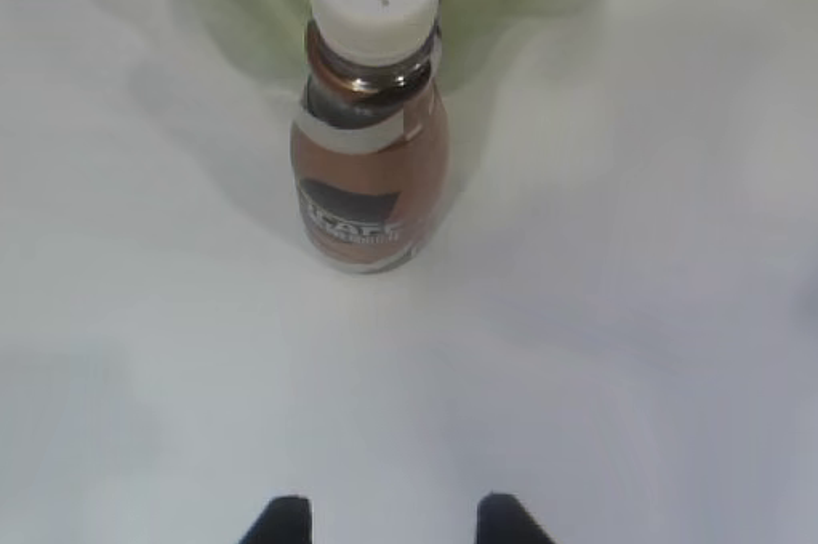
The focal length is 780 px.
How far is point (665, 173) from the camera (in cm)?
36.4
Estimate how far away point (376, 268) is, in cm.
33.9
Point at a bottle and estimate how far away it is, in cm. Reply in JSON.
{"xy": [368, 130], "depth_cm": 23.8}
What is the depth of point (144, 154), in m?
0.361
